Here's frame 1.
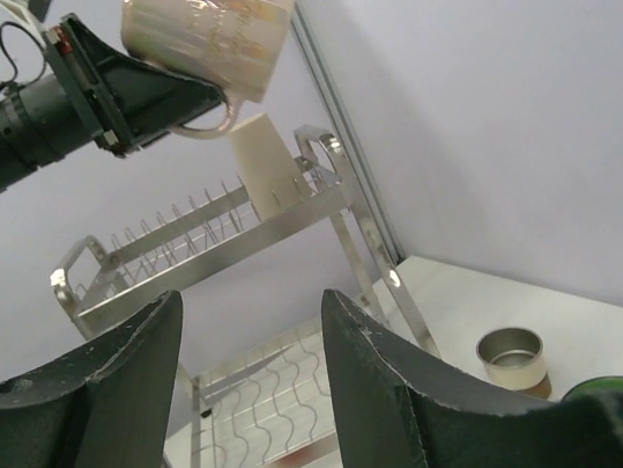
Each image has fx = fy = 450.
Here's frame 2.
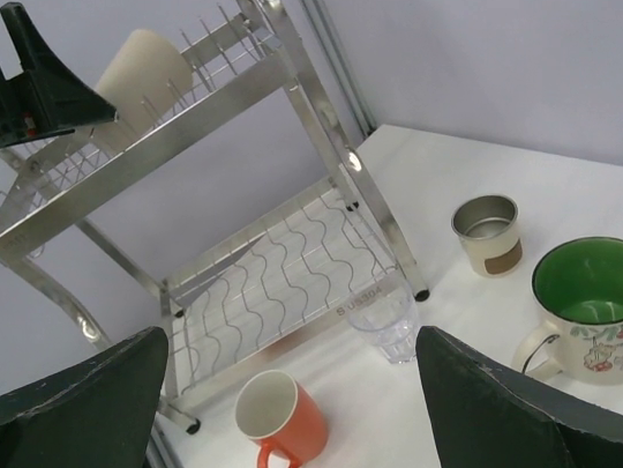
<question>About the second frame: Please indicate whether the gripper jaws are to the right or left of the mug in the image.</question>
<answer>left</answer>
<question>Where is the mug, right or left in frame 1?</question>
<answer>left</answer>
